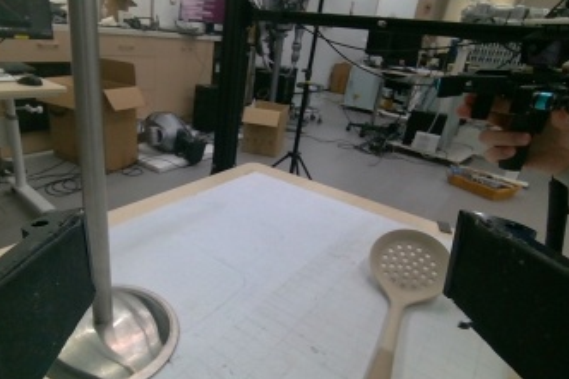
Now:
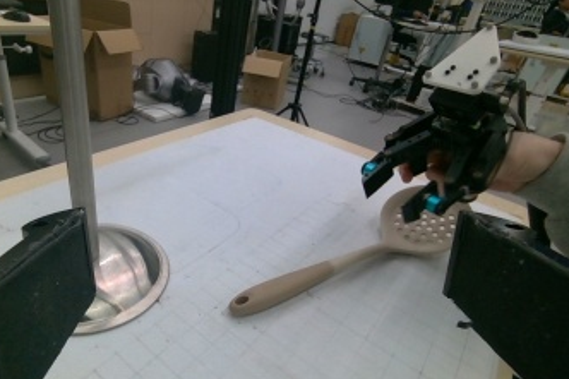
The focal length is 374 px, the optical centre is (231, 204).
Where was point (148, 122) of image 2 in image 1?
[152, 173]
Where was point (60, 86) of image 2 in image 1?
[82, 169]
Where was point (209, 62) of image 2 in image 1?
[210, 114]
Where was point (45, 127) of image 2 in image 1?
[53, 181]
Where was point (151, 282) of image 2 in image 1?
[162, 342]
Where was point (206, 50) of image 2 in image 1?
[207, 103]
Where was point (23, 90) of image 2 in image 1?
[32, 145]
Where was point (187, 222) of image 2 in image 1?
[194, 279]
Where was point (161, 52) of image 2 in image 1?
[164, 106]
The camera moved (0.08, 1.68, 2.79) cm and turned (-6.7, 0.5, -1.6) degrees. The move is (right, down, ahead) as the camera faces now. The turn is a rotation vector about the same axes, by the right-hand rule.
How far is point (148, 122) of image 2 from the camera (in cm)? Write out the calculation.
Same point in image 1: (152, 173)
Lens distortion: small
Corrected for the turn = (152, 173) rotated by (6.7, -0.5, 1.6) degrees = (149, 126)
Disparity in y = 126 - 122 = 4 px, too small to triangulate
Estimated depth: about 233.1 cm
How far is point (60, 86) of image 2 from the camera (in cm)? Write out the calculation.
Same point in image 1: (82, 169)
Lens distortion: small
Corrected for the turn = (82, 169) rotated by (6.7, -0.5, 1.6) degrees = (77, 120)
Disparity in y = 120 - 86 = 34 px
Pixels from centre = 120 - 204 = -84 px
Depth = (focal length * move down - pixels from centre * move ahead) / disparity = (374 * 1.68 - (-84) * 2.79) / 34 = (628.32 - (-234.36)) / 34 = 862.68 / 34 = 25.4 cm
